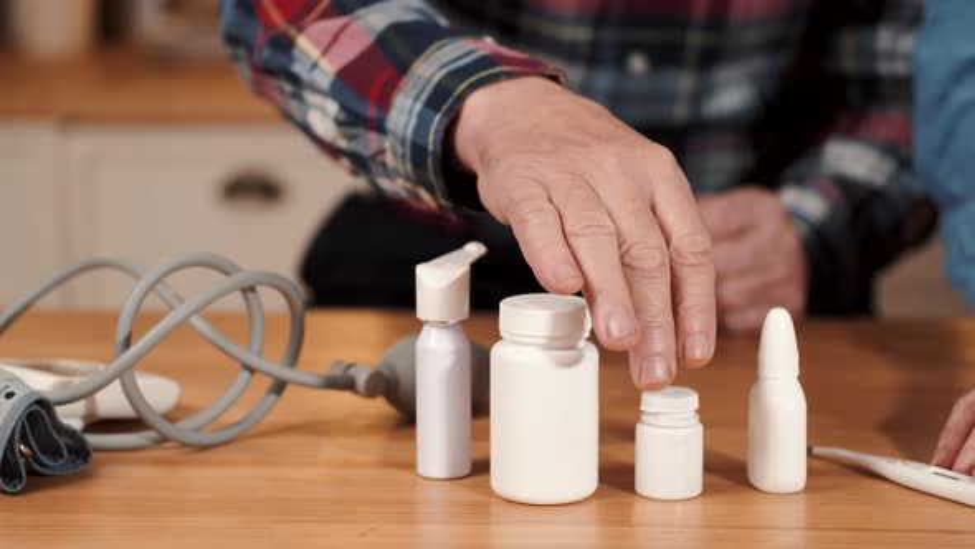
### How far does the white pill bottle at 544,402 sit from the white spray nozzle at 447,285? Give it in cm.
7.8 centimeters

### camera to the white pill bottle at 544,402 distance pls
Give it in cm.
102.1 centimeters

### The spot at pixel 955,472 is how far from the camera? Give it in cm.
106.9 centimeters

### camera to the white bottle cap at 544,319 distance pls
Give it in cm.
101.1 centimeters

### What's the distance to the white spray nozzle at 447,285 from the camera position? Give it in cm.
105.8 centimeters

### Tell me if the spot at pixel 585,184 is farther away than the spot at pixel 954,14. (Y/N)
N

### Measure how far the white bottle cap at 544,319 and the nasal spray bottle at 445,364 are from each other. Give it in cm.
7.9 centimeters

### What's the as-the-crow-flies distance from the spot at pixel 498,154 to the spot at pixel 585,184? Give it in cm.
7.0 centimeters

